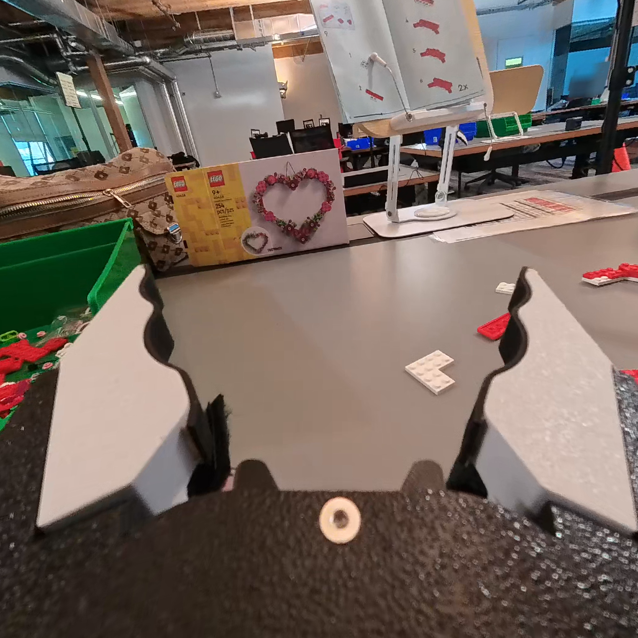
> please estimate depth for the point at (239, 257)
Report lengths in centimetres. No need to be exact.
51 cm
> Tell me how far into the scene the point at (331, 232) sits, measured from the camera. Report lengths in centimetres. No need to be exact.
51 cm
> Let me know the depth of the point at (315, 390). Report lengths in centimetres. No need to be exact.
25 cm
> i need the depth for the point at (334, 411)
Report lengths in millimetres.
226 mm
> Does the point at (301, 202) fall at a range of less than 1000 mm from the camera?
Yes
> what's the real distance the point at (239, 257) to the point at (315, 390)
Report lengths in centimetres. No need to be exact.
33 cm
